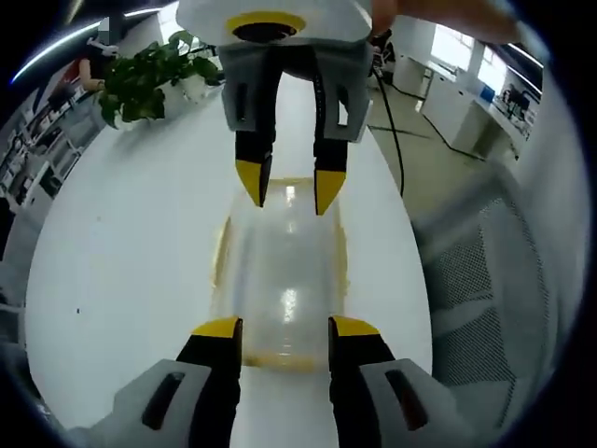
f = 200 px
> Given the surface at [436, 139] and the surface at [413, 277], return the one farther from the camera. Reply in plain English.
The surface at [436, 139] is further away.
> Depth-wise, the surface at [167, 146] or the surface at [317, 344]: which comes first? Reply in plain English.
The surface at [317, 344] is the nearer one.
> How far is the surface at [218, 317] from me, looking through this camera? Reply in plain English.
Estimated at 20.2 centimetres.
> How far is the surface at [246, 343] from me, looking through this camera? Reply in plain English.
About 18.8 centimetres.
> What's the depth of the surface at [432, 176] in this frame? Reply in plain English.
140.3 centimetres.
